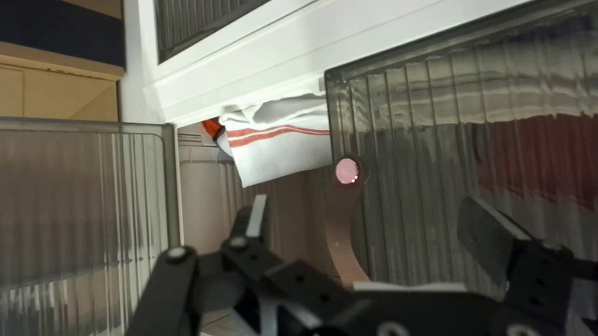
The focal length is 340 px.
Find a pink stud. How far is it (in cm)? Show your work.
Location: (347, 168)
Edge pixels: (347, 158), (347, 184)
Size in pixels = 184 - 158 = 26 px
Real size ≈ 1.5 cm
Distance from the camera = focal length · real size / size in pixels = 340 · 1.5 / 26 = 19.6 cm
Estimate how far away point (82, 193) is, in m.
0.289
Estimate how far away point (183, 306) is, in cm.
8.8
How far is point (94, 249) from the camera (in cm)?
29.1
